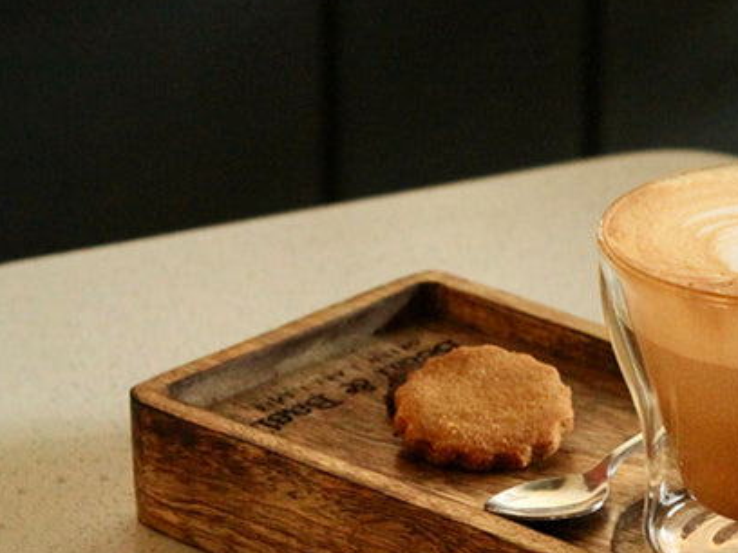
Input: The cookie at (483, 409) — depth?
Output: approx. 76.9 cm
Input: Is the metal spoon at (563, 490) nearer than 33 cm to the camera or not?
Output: no
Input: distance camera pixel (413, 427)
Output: approx. 77.0 cm
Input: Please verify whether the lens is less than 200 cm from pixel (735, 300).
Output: yes
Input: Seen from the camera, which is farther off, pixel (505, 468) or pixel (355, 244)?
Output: pixel (355, 244)
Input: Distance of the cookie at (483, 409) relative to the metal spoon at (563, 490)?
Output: approx. 3.3 cm
